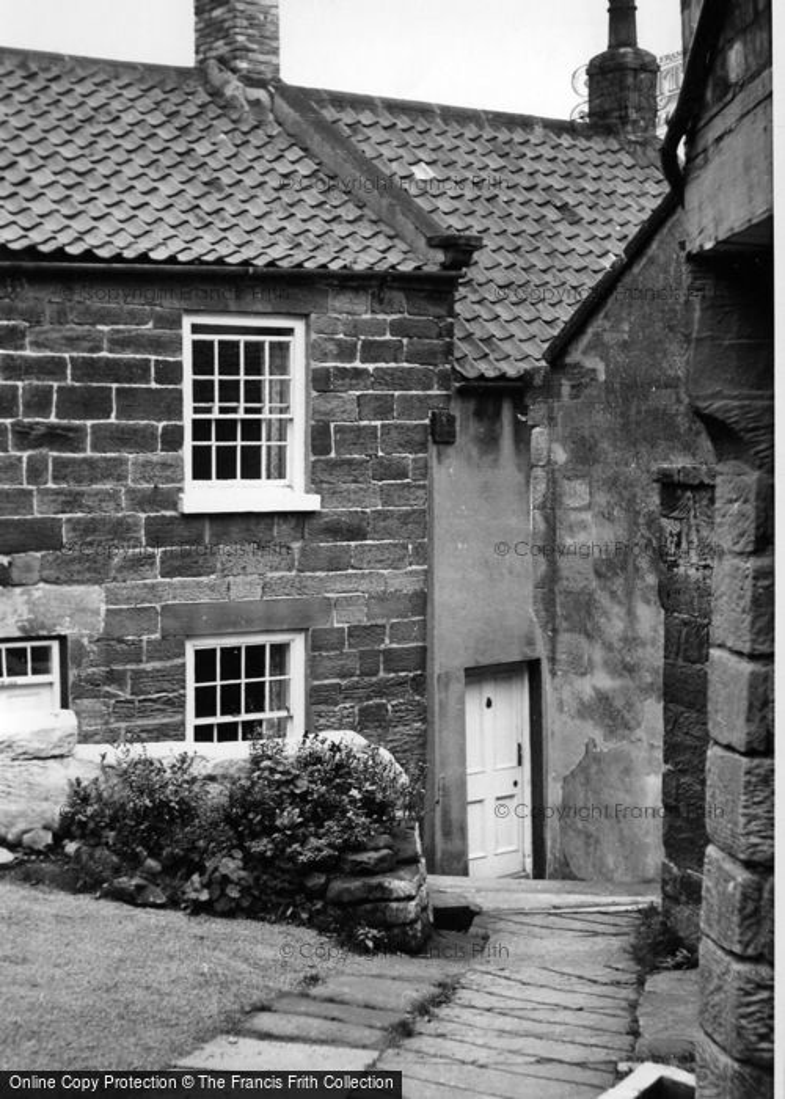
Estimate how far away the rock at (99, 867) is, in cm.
919.5
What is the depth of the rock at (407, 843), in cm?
960.9
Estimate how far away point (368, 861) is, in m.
9.273
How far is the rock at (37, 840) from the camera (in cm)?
945.3
